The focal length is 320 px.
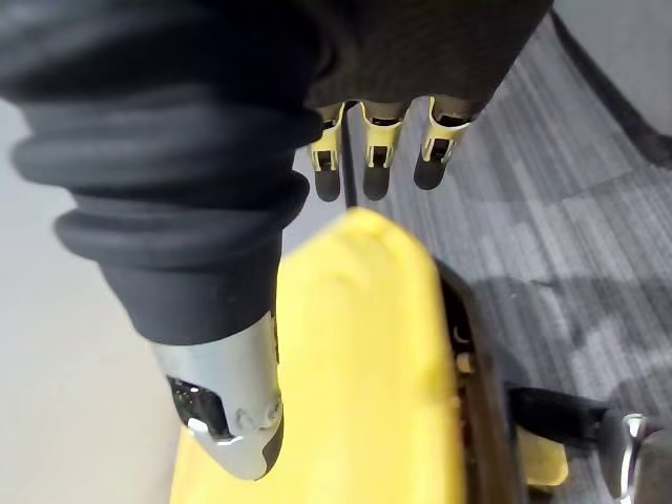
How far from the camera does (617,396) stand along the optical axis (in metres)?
0.451

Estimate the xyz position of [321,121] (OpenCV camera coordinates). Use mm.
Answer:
(-1, -28, 62)

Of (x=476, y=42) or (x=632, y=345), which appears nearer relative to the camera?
(x=476, y=42)

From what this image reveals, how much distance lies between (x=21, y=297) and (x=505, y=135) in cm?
87.6

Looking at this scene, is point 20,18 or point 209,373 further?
point 209,373

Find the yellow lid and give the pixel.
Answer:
[357,368]

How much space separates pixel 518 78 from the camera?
0.741 meters

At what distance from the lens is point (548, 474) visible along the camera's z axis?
43.6cm

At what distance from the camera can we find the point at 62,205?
37.0 centimetres

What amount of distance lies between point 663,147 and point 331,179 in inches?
26.49

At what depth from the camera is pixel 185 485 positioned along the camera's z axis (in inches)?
12.43

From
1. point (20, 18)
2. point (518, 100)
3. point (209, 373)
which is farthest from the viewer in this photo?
point (518, 100)

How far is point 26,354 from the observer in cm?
30.2

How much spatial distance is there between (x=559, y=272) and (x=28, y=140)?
2.236ft

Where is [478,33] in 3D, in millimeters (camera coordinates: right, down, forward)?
(30, -46, 63)

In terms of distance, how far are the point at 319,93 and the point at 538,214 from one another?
68.0cm

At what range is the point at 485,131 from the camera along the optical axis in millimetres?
752

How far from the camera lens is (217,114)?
44 mm
